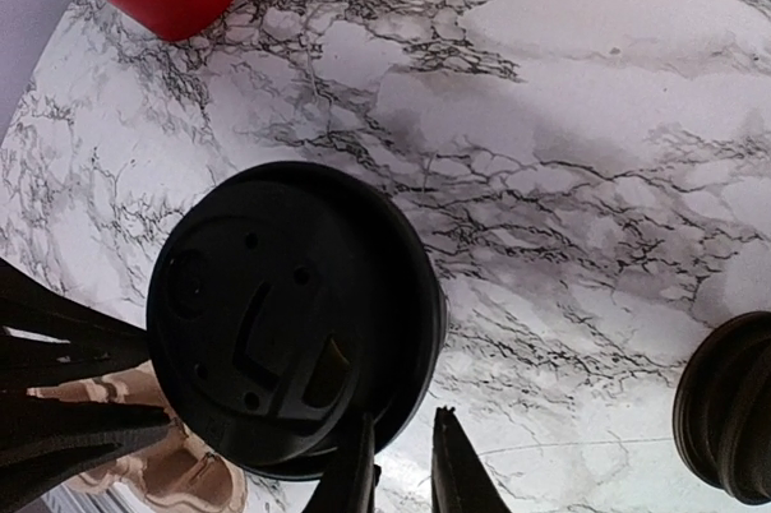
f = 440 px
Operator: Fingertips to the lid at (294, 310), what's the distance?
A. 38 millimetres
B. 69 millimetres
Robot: A
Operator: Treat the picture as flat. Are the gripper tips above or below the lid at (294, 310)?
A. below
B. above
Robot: A
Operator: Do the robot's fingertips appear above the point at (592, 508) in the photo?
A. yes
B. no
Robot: A
